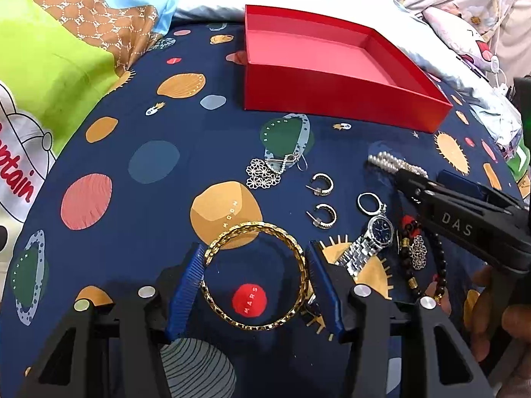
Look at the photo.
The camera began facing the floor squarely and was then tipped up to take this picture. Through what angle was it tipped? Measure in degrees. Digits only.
31
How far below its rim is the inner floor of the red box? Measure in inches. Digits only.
1.9
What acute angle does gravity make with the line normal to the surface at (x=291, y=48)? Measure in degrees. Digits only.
2
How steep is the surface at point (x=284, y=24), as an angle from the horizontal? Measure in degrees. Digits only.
79
